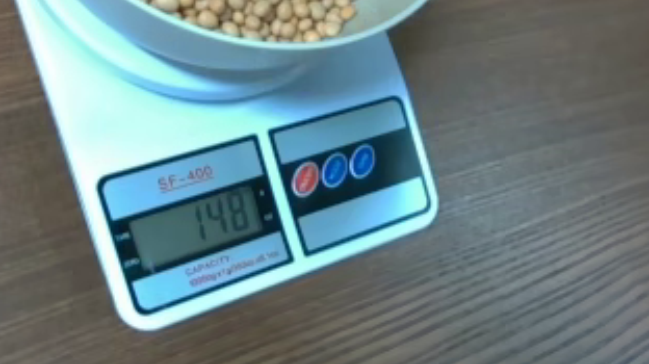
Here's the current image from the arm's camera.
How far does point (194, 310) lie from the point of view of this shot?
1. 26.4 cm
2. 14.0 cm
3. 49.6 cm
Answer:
1.
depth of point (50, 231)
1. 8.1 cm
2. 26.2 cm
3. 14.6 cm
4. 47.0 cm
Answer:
2.
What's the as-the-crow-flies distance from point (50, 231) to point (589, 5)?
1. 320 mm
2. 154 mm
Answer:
1.
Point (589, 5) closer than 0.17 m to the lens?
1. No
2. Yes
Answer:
1.
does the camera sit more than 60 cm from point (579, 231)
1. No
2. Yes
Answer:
1.
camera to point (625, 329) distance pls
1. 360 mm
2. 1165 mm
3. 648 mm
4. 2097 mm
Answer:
1.
